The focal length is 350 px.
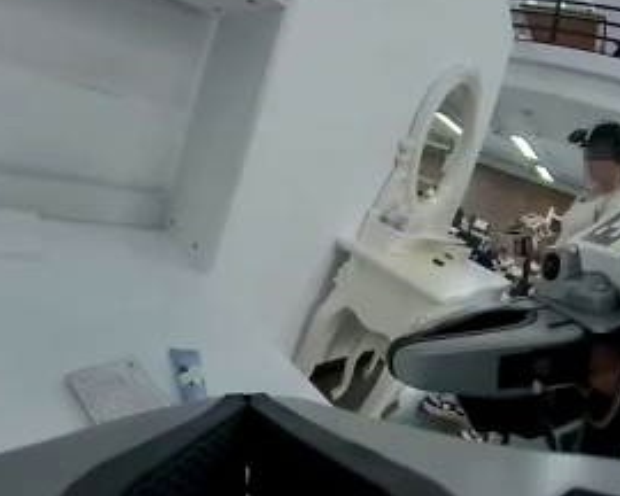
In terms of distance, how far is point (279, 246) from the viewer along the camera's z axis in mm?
1117

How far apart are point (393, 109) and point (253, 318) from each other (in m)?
0.904

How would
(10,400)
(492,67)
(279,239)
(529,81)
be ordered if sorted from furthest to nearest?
1. (529,81)
2. (492,67)
3. (279,239)
4. (10,400)

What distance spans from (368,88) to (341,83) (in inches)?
5.54

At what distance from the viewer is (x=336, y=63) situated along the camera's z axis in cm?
94.2

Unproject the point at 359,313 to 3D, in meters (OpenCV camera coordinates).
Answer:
(0.182, 0.238, 1.275)

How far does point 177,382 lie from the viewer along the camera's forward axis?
1.182ft

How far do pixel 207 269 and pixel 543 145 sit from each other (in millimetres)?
5516

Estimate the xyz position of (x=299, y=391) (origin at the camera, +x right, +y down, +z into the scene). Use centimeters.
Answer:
(-1.0, 18.6, 43.7)

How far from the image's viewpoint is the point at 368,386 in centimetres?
177.5

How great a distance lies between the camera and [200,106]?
0.687 m

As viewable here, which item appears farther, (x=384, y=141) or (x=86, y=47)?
(x=384, y=141)

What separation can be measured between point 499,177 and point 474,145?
4.054m

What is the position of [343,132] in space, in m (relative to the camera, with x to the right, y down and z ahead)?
(0.114, -0.371, 1.092)

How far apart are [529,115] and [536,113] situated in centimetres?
21.2

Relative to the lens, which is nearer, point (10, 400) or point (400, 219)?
point (10, 400)

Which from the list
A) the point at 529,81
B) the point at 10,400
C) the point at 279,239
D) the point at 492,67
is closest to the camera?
the point at 10,400

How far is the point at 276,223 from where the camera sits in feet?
3.488

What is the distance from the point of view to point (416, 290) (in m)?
1.128

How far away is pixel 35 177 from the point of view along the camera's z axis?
21.29 inches

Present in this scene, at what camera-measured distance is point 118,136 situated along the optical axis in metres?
0.627

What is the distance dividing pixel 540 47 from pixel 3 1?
4.431 meters

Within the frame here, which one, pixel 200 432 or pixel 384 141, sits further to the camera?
pixel 384 141
